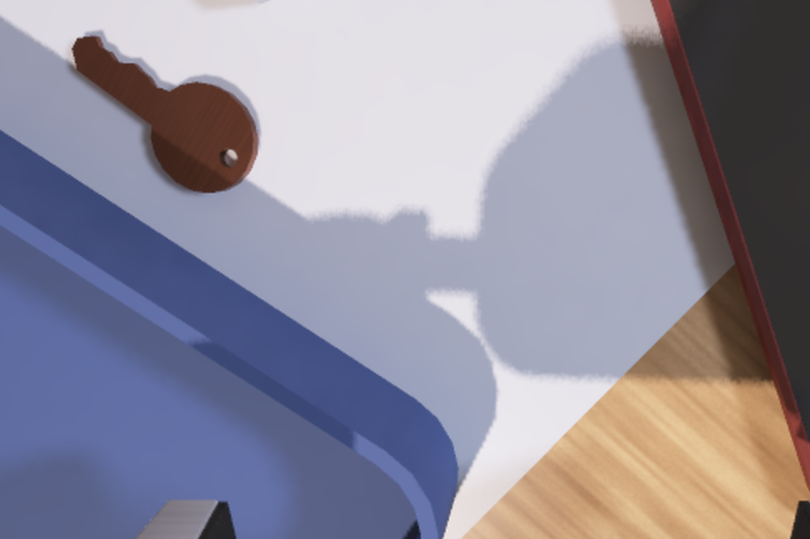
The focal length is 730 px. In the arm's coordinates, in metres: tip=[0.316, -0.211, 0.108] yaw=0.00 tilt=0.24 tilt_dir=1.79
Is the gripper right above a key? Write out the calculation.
Key: at (178, 120)
Where the gripper would land: (518, 455)
Error right in the picture ~ -0.073 m
Error up in the picture ~ 0.077 m
Picture right, in the arm's axes = (cos(yaw), sin(yaw)) = (cos(0.00), sin(0.00)) = (1.000, 0.000)
Picture up, in the arm's axes = (-sin(yaw), cos(yaw)) = (0.000, 1.000)
Move = error right * picture right + error up * picture up = -0.073 * (1.000, 0.000) + 0.077 * (0.000, 1.000) = (-0.073, 0.077) m
Goal = tip + move = (0.316, -0.211) + (-0.073, 0.077) = (0.243, -0.134) m
Distance to move = sqrt((-0.073)**2 + 0.077**2) = 0.106 m
Lined up (within 0.02 m)? 0.106 >= 0.02, so no
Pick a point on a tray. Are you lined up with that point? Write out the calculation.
Tray: at (69, 423)
Where the gripper would land: (518, 455)
Error right in the picture ~ -0.110 m
Error up in the picture ~ 0.008 m
Picture right, in the arm's axes = (cos(yaw), sin(yaw)) = (cos(0.00), sin(0.00)) = (1.000, 0.000)
Picture up, in the arm's axes = (-sin(yaw), cos(yaw)) = (0.000, 1.000)
Move = error right * picture right + error up * picture up = -0.110 * (1.000, 0.000) + 0.008 * (0.000, 1.000) = (-0.110, 0.008) m
Goal = tip + move = (0.316, -0.211) + (-0.110, 0.008) = (0.206, -0.203) m
Distance to move = sqrt((-0.110)**2 + 0.008**2) = 0.110 m
Lined up (within 0.02 m)? 0.110 >= 0.02, so no
